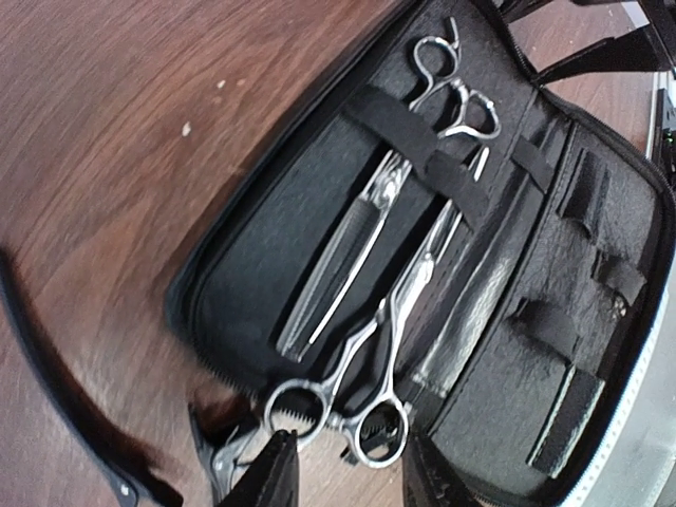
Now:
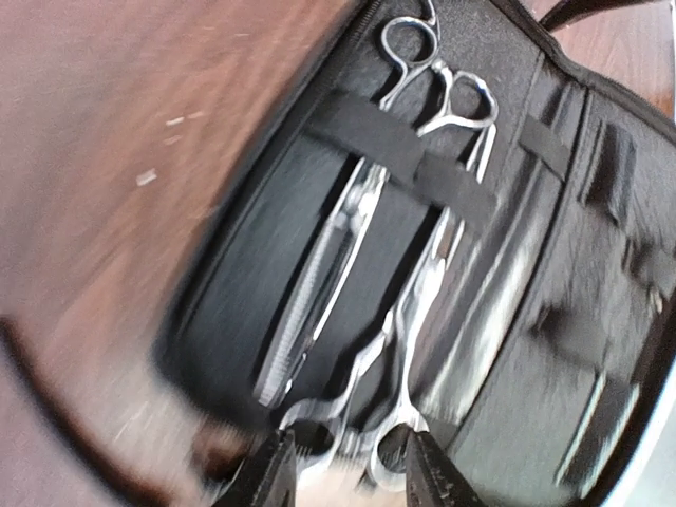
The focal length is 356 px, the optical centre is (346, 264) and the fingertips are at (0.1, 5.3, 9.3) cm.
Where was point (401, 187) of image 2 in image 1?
[416, 176]
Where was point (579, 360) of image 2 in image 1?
[551, 352]
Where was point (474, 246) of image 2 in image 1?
[468, 238]
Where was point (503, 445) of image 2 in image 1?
[482, 423]
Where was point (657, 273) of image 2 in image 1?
[622, 284]
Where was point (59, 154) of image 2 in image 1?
[100, 92]
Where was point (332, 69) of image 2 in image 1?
[368, 66]
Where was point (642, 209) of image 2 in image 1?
[612, 228]
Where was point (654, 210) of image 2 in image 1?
[621, 230]
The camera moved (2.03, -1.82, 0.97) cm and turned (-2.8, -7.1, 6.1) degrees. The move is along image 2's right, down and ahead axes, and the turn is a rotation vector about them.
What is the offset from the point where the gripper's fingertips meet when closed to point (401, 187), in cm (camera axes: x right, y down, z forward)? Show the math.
Match in image 1: (416, 176)
Lens distortion: small
Without the rotation = (416, 176) rotated by (2.8, 7.1, -6.1) degrees = (453, 144)
Parallax in x = 453 - 401 = 52 px
Pixels from centre = 453 - 346 = 107 px
Depth = (focal length * move right - pixels from centre * move ahead) / parallax = (356 * 2.03 - 107 * 0.97) / 52 = (722.68 - 103.79) / 52 = 618.89 / 52 = 11.9 cm
Right of the camera = (x - centre x) * depth / focal length = (401 - 346) * 11.9 / 356 = 1.8 cm
Down from the camera = (y - centre y) * depth / focal length = (187 - 264) * 11.9 / 356 = -2.6 cm
From the fingertips = (right, down, depth) - fingertips = (1.8, -2.6, 11.9) - (0.1, 5.3, 9.3) = (1.7, -7.9, 2.6) cm
Is that point where the fingertips would close? no
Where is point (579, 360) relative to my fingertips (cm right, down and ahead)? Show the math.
Match in image 1: (551, 352)
Lens distortion: too large to triangulate
Depth: about 12.7 cm
Right of the camera: about 10.0 cm
Down from the camera: about 4.2 cm
From the fingertips = (right, down, depth) - fingertips = (10.0, 4.2, 12.7) - (0.1, 5.3, 9.3) = (9.9, -1.1, 3.4) cm
Is that point where the fingertips would close? no
